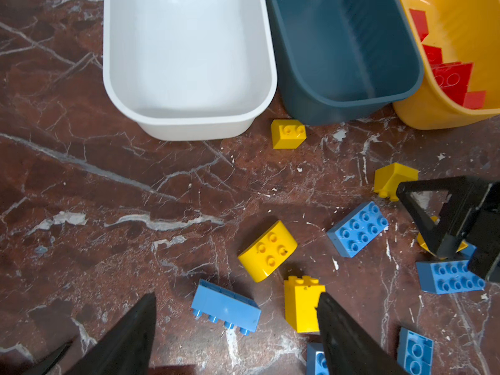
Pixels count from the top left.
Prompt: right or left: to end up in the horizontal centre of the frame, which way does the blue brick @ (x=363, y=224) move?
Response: left

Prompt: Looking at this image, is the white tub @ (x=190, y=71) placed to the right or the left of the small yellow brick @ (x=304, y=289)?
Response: left

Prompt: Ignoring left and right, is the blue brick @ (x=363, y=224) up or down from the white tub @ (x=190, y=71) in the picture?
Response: down

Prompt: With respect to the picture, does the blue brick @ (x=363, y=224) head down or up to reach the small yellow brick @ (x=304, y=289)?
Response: down

